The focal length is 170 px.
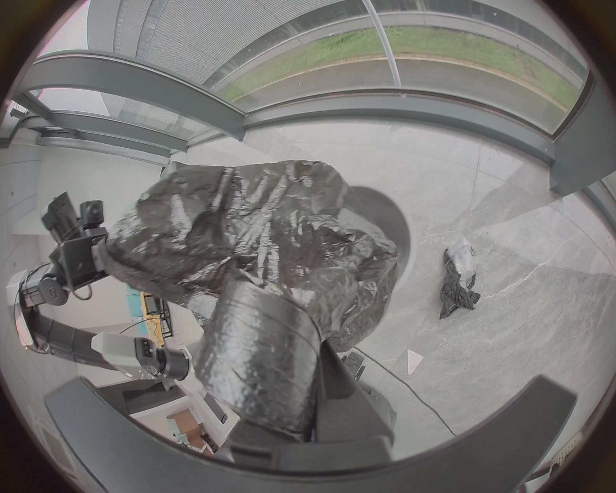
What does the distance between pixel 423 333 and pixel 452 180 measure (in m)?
0.44

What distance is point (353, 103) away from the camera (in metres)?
0.44

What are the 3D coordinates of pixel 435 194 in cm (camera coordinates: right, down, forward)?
(34.6, -14.3, 36.9)

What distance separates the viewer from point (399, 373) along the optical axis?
1.388ft

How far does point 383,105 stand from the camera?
38.3cm

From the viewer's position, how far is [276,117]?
0.64 metres

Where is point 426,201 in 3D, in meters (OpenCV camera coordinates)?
(0.326, -0.127, 0.385)

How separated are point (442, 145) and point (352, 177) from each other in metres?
0.29

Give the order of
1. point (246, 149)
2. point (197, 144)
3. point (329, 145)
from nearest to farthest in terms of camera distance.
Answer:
point (329, 145) < point (246, 149) < point (197, 144)

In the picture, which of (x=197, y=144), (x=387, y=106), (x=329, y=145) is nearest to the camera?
(x=387, y=106)

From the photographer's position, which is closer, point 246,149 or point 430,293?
point 430,293

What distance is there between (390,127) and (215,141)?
128.1 cm

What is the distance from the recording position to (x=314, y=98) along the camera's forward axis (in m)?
0.52

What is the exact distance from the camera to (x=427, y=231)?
1.284 feet

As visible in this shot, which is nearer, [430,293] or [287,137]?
[430,293]

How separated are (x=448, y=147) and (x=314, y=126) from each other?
48.3 cm

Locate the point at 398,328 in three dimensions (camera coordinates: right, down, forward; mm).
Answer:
(277, 248, 439)

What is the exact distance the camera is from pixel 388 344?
1.487 ft

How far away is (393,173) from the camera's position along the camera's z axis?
430 millimetres

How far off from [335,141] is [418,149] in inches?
11.16

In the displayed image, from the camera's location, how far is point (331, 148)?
0.54 m

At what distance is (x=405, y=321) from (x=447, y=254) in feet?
0.74

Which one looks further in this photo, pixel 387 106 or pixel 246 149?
pixel 246 149
